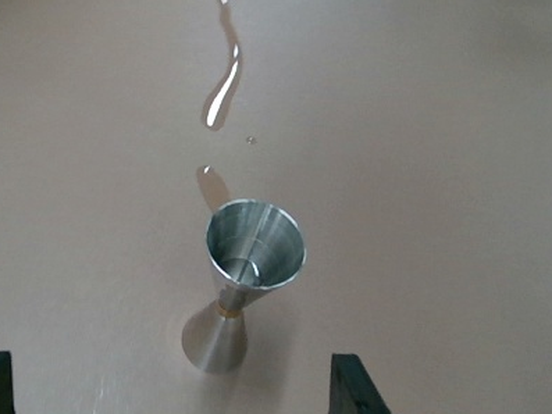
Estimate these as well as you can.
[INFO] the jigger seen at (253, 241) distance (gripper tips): 119 millimetres
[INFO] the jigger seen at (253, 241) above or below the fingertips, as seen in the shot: above
